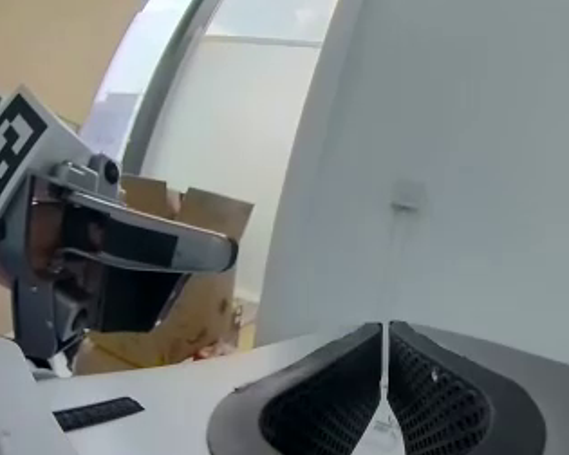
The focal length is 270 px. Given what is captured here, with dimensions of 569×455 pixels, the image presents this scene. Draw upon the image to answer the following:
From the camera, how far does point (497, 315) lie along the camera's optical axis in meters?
0.639

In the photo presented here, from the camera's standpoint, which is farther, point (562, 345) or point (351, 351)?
point (562, 345)

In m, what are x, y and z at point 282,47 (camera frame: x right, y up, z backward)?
(-0.061, 0.905, -1.259)

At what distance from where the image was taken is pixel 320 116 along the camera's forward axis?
0.814m

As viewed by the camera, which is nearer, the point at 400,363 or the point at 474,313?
the point at 400,363

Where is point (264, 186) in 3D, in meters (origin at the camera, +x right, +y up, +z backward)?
(-0.090, 0.175, -1.220)

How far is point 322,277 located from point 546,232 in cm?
72.7

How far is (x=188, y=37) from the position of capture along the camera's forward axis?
4.628 feet

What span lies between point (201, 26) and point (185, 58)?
23.5 cm

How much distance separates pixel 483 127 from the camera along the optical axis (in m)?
0.662

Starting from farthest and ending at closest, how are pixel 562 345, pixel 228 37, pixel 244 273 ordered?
pixel 228 37 → pixel 244 273 → pixel 562 345

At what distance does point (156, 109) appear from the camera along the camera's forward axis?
4.677 feet

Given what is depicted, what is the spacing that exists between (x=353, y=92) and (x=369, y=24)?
0.299m

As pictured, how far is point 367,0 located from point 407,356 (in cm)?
116.4

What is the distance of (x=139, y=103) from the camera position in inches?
58.39

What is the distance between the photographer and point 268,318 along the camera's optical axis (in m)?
0.840

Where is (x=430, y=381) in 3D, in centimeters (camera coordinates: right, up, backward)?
(4.3, -5.2, -7.5)

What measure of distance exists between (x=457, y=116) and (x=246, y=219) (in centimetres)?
76.2

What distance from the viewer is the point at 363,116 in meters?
0.784

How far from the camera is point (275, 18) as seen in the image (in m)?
1.297

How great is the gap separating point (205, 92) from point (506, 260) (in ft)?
5.077

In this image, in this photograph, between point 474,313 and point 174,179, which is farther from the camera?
point 174,179

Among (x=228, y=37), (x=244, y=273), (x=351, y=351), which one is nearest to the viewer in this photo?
(x=351, y=351)
